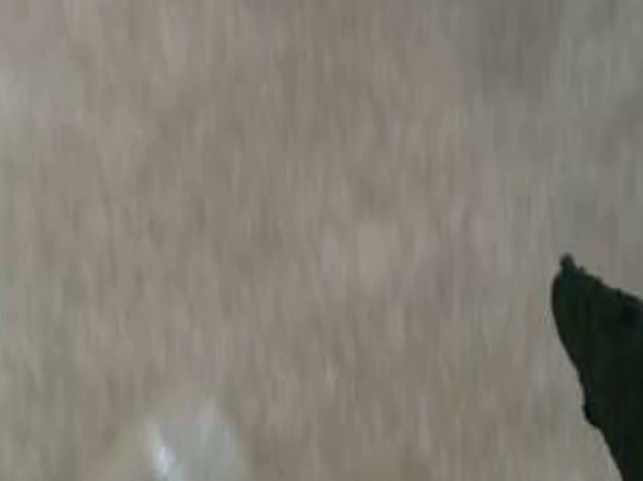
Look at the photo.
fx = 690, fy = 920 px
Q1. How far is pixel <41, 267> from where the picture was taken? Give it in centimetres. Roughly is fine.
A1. 35 cm

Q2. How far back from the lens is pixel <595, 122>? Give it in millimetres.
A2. 425 mm

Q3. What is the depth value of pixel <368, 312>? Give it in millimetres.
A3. 353 mm

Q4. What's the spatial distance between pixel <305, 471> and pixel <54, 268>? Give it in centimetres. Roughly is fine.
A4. 16 cm

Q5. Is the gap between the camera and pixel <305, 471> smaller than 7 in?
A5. no

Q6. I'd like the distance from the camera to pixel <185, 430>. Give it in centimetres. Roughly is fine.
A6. 31 cm

